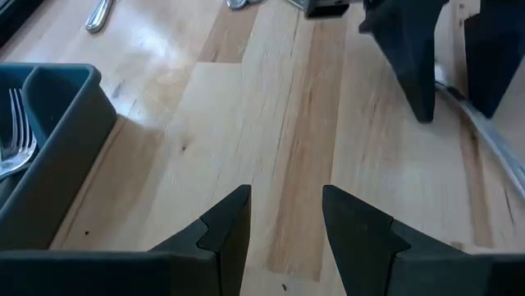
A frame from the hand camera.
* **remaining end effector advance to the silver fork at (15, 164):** 0.106 m.
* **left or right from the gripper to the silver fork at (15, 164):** Left.
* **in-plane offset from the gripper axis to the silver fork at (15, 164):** 0.219 m to the left; 0.031 m down.
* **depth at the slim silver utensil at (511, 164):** 0.155 m.
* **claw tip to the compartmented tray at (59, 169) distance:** 0.165 m.
